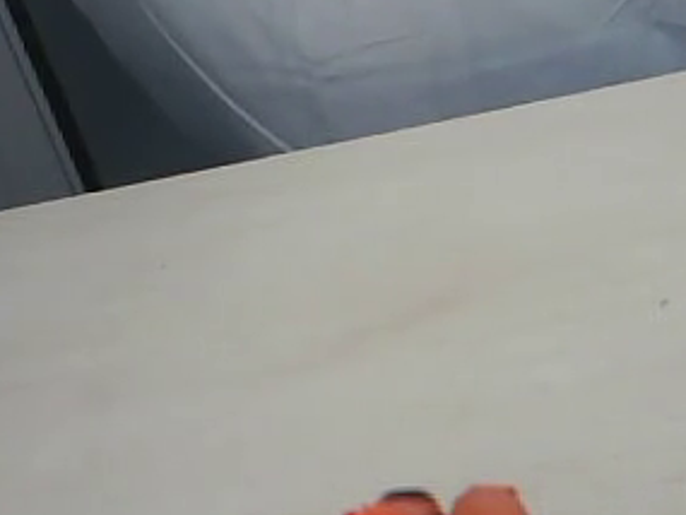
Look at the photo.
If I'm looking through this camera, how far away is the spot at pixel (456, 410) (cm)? 47
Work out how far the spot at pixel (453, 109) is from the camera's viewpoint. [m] 0.80
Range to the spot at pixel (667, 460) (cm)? 41
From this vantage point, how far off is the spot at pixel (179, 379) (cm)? 54
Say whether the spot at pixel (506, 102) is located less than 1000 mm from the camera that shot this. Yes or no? yes
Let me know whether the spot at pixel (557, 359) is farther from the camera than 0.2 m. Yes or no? yes
